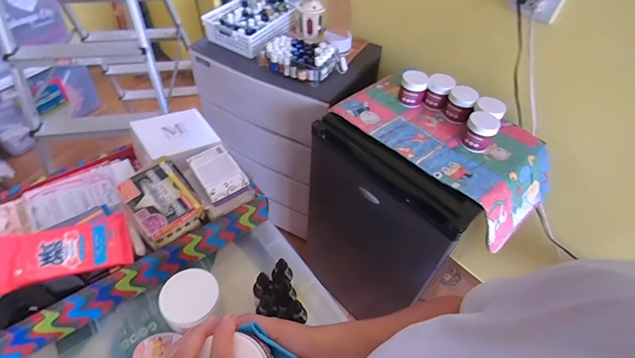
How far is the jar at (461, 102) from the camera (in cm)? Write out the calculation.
Edges: (468, 86), (451, 121)
Actual span ≈ 10.5 cm
Span in pixels = √((468 - 451)² + (121 - 86)²) = 39 px
Focal length ≈ 350 px
Distance = focal length · actual span / span in pixels = 350 · 10.5 / 39 = 94.2 cm
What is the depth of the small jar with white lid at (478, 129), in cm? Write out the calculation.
Edges: (488, 112), (469, 151)
Actual span ≈ 10.7 cm
Span in pixels = √((488 - 469)² + (151 - 112)²) = 43 px
Distance = focal length · actual span / span in pixels = 350 · 10.7 / 43 = 87.1 cm
